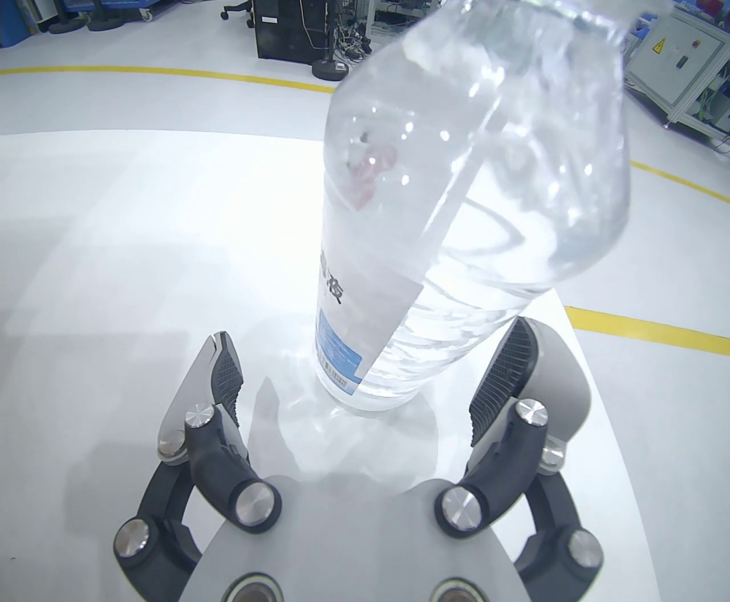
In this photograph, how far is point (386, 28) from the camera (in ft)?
8.500

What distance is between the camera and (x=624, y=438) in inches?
31.00

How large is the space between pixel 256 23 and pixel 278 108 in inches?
31.39

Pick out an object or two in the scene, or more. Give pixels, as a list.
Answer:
- bottle (467, 188)
- table (114, 227)

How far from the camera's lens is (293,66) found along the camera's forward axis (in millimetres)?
1863

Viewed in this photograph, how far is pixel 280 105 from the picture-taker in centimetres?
157.7

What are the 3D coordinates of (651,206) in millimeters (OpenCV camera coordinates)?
(1640, -580, 1447)

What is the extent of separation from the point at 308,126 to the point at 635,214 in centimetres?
181.7

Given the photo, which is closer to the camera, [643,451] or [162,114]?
[643,451]

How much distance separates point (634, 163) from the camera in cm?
167.8

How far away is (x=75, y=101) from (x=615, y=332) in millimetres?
2852

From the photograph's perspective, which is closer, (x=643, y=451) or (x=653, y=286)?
(x=643, y=451)

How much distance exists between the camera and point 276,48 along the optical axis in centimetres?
181.8

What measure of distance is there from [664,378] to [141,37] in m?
3.707

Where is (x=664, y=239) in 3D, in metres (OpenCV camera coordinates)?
(1.547, -0.359, 1.307)

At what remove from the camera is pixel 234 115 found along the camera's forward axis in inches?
57.29

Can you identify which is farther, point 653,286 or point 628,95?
point 628,95

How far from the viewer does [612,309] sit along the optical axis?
3.414 ft
